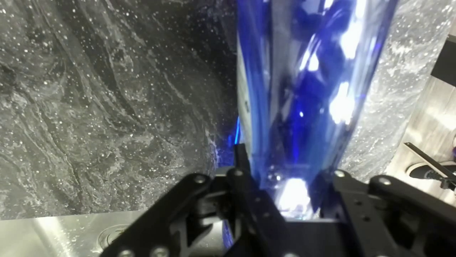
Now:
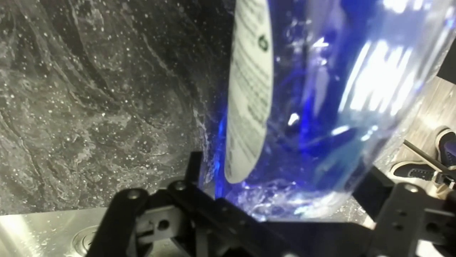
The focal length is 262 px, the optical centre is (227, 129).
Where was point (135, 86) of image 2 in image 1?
[157, 113]
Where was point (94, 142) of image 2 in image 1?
[123, 157]
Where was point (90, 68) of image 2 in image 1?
[121, 100]
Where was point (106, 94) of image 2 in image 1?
[134, 119]
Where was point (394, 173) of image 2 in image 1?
[410, 174]
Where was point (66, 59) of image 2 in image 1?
[103, 93]
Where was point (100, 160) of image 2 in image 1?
[128, 172]
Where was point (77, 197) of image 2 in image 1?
[109, 202]
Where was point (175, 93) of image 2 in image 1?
[190, 117]
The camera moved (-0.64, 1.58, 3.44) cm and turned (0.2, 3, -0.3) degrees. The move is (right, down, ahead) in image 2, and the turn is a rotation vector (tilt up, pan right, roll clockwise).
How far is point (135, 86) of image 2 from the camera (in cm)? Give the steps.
In image 1: (157, 113)
Lens distortion: small
Without the rotation = (157, 113) rotated by (-0.2, -3, 0.3) degrees = (142, 113)
Parallax in y = 113 - 86 = 27 px
Pixels from centre = 113 - 129 = -16 px
Depth = (focal length × move down - pixels from centre × move ahead) / parallax = (262 × 1.58 - (-16) × 3.44) / 27 = (413.96 - (-55.04)) / 27 = 469 / 27 = 17.4 cm
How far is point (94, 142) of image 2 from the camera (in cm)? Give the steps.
In image 1: (123, 157)
Lens distortion: small
Without the rotation = (123, 157) rotated by (-0.2, -3, 0.3) degrees = (107, 158)
Parallax in y = 158 - 142 = 16 px
Pixels from centre = 158 - 129 = 29 px
Depth = (focal length × move down - pixels from centre × move ahead) / parallax = (262 × 1.58 - 29 × 3.44) / 16 = (413.96 - 99.76) / 16 = 314.2 / 16 = 19.6 cm
